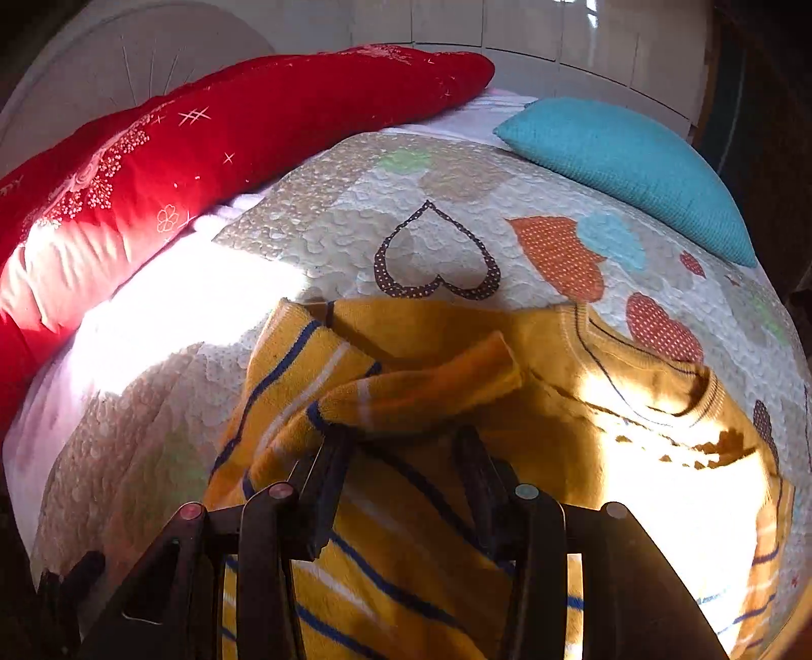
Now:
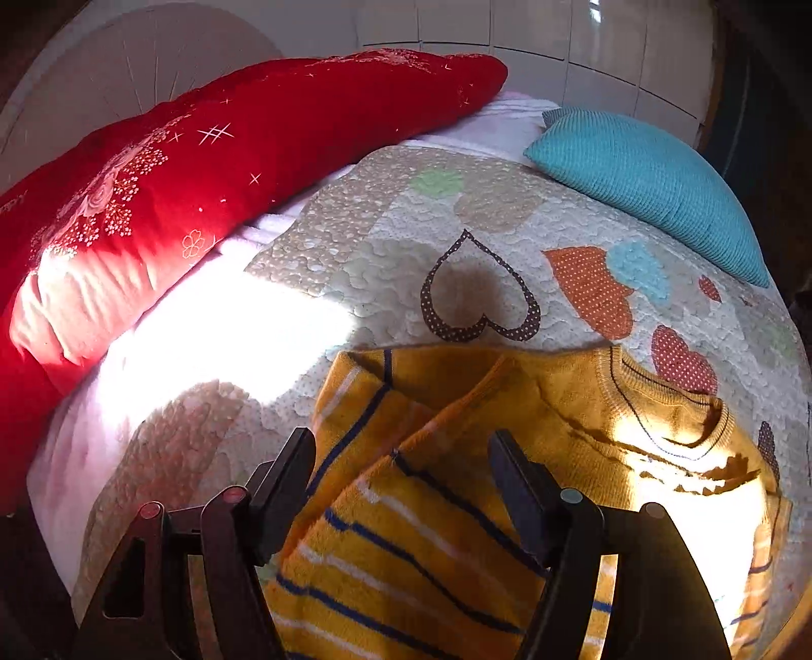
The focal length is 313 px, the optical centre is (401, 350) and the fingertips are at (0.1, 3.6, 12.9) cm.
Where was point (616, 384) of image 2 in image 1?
[582, 343]
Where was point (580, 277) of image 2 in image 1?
[547, 244]
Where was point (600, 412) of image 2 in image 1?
[564, 370]
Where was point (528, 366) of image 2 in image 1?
[483, 323]
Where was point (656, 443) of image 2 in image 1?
[634, 409]
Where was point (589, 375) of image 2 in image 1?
[552, 332]
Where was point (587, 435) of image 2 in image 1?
[550, 389]
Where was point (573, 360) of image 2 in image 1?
[533, 317]
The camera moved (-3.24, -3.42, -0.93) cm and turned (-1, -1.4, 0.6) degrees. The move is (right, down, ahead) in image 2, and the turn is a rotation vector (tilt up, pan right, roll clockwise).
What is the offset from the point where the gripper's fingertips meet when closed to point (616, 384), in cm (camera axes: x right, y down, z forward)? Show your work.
In image 1: (582, 343)
Lens distortion: too large to triangulate
Depth by eye ≈ 18.6 cm
Right of the camera ≈ 15.6 cm
Down from the camera ≈ 2.5 cm
Offset = (right, down, depth) − fingertips = (15.6, 2.5, 18.6) − (0.1, 3.6, 12.9) = (15.5, -1.1, 5.7) cm
Between the fingers? no
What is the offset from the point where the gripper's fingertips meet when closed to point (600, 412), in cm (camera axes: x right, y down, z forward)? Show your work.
In image 1: (564, 370)
Lens distortion: too large to triangulate
Depth by eye ≈ 17.7 cm
Right of the camera ≈ 13.4 cm
Down from the camera ≈ 4.2 cm
Offset = (right, down, depth) − fingertips = (13.4, 4.2, 17.7) − (0.1, 3.6, 12.9) = (13.3, 0.6, 4.8) cm
Between the fingers? no
